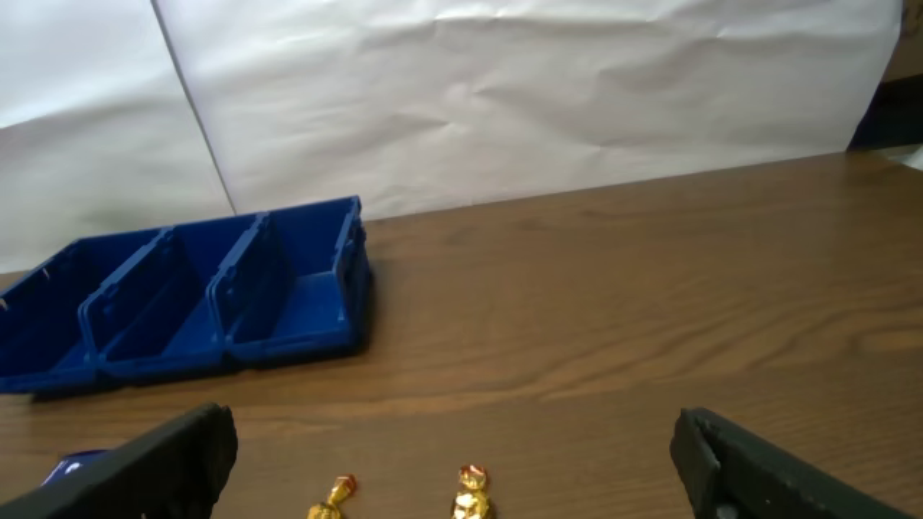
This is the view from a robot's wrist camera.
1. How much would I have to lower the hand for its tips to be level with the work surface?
17.2 centimeters
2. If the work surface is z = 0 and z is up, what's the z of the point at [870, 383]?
0.0 centimeters
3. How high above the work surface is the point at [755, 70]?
12.3 centimeters
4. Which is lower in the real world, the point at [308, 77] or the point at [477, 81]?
The point at [477, 81]
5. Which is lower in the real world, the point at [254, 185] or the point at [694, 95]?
The point at [254, 185]
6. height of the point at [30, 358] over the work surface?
3.0 centimeters
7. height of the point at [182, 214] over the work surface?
5.1 centimeters
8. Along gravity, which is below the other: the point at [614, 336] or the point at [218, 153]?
The point at [614, 336]
